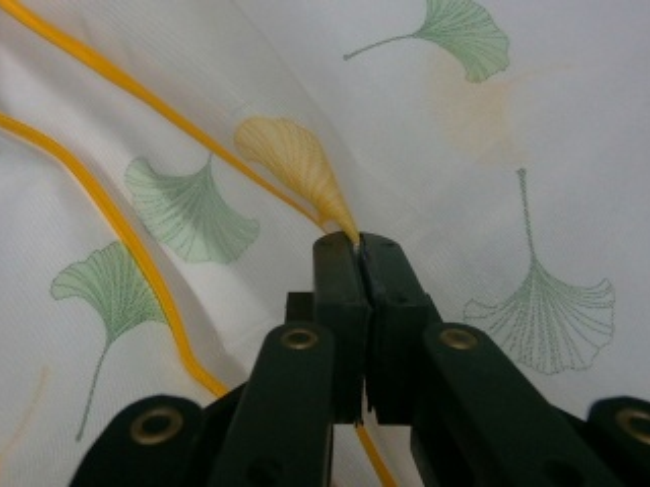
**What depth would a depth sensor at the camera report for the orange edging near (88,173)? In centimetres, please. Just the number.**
16

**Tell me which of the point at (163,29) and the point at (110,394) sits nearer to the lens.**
point at (110,394)

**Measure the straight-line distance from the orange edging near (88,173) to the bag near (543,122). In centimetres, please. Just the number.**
17

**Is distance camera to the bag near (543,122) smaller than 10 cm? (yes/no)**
no

